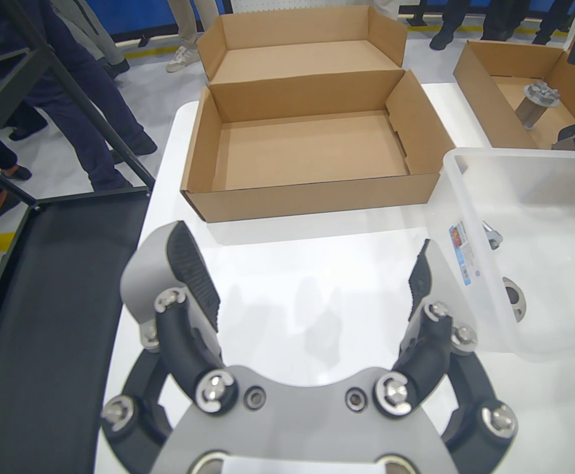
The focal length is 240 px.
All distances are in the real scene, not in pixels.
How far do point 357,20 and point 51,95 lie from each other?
2.837 ft

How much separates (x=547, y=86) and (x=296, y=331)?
0.68 meters

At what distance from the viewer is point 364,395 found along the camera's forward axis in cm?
6.1

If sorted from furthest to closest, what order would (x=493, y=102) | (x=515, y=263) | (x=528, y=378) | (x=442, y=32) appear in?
(x=442, y=32)
(x=493, y=102)
(x=515, y=263)
(x=528, y=378)

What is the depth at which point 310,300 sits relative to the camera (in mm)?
271

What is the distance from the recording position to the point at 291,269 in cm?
28.7

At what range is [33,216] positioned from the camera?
0.56 meters

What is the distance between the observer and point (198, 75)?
1.44 m

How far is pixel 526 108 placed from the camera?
0.34 m

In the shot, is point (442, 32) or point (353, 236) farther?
point (442, 32)

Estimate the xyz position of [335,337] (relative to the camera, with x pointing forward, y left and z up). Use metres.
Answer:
(0.253, -0.050, -0.105)

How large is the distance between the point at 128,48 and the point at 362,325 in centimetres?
233.0

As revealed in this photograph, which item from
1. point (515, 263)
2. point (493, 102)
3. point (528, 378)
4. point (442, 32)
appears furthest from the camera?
point (442, 32)

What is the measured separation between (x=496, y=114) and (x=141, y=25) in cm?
215.7

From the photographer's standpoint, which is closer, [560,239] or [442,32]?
[560,239]

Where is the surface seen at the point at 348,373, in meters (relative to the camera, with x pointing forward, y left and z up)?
(0.238, -0.060, -0.135)

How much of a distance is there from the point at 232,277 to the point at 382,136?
1.028 feet

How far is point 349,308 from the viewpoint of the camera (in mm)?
264

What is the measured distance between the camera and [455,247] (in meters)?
0.23

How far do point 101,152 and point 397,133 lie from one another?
101.3 centimetres

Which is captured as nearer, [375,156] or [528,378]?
[528,378]

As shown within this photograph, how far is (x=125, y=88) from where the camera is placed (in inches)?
56.82

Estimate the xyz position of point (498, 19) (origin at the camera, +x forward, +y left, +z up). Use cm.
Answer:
(127.4, -131.5, 136.0)
